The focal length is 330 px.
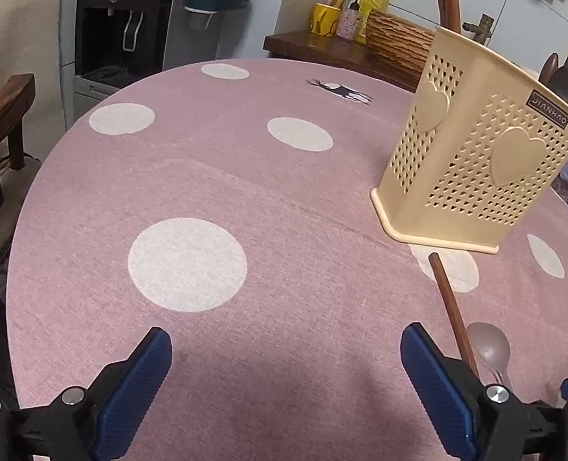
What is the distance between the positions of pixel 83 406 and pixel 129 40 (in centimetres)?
81.5

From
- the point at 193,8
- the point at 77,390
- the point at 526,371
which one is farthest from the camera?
the point at 193,8

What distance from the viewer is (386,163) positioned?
325mm

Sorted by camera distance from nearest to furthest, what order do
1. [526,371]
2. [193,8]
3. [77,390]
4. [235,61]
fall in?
[77,390] → [526,371] → [235,61] → [193,8]

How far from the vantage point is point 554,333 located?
8.01 inches

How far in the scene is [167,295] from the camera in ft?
0.53

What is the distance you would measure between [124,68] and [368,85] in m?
0.65

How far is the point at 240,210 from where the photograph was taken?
8.79 inches

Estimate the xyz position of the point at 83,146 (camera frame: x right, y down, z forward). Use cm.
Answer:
(-17.3, -7.3, 23.7)

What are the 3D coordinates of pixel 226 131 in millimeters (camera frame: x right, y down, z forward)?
(-54, -94, 297)

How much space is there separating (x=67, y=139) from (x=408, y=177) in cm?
28.9

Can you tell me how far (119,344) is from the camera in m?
0.14

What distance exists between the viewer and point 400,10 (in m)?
0.89

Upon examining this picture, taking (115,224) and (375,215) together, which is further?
(375,215)

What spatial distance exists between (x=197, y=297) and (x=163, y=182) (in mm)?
102

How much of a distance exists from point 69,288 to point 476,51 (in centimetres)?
26.1

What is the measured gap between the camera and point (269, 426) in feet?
0.41

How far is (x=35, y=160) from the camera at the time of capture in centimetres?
38.3

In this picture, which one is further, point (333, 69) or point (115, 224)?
point (333, 69)

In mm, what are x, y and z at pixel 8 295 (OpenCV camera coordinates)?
(-155, 35, 131)

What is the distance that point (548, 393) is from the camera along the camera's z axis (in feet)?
0.52

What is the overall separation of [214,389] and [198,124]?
24.7 cm

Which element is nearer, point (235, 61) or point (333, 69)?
point (235, 61)
